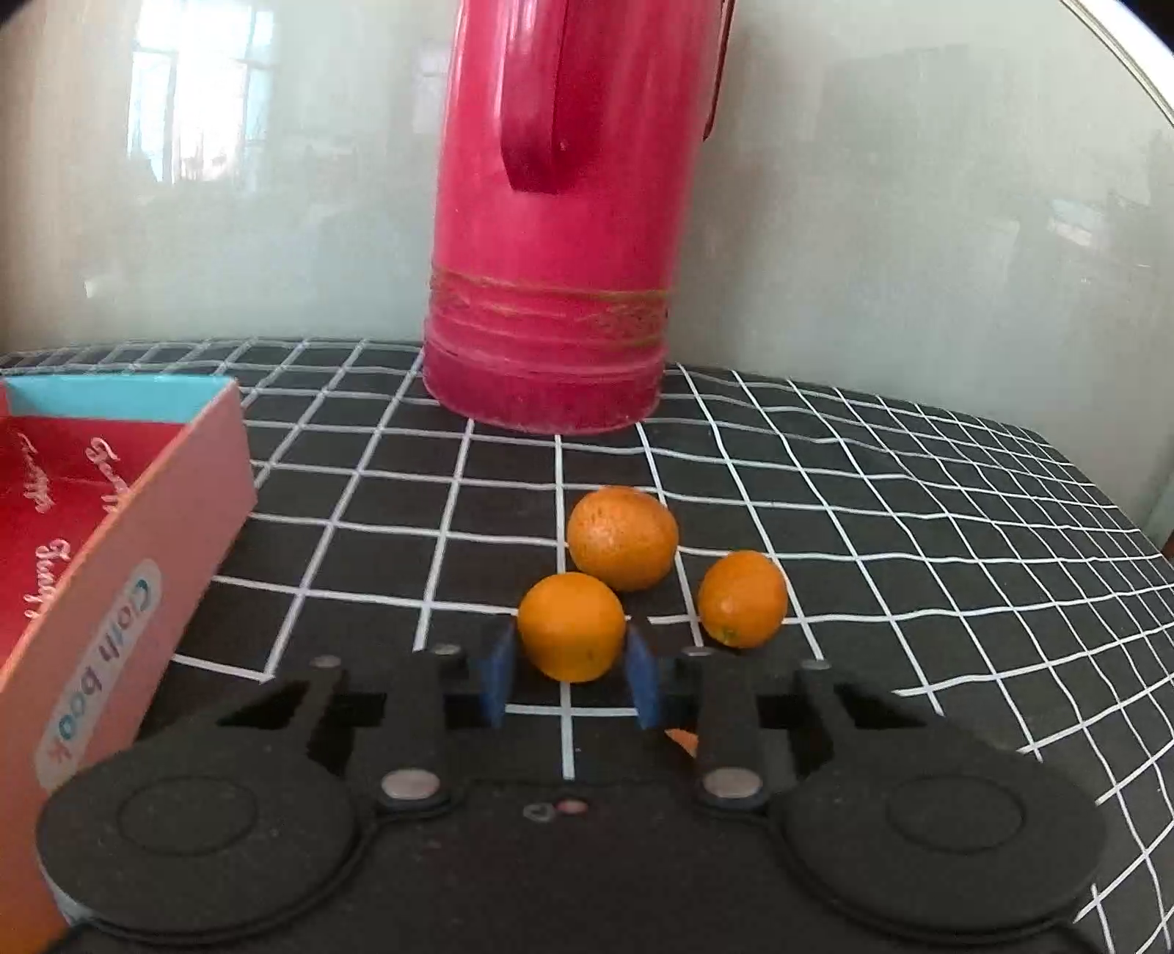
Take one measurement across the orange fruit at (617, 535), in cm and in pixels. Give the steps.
Physical span ≈ 3.9 cm
Edges: (573, 510), (671, 565)
Span in pixels = √((671 − 573)² + (565 − 510)²) = 112 px
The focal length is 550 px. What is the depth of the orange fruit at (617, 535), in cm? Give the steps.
Depth = focal length × physical span ÷ span in pixels = 550 × 3.9 ÷ 112 = 19.2 cm
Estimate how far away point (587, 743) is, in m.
0.143
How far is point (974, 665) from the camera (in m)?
0.177
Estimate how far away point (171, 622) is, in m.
0.135
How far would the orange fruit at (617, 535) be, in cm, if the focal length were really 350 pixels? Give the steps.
Depth = focal length × physical span ÷ span in pixels = 350 × 3.9 ÷ 112 = 12.2 cm
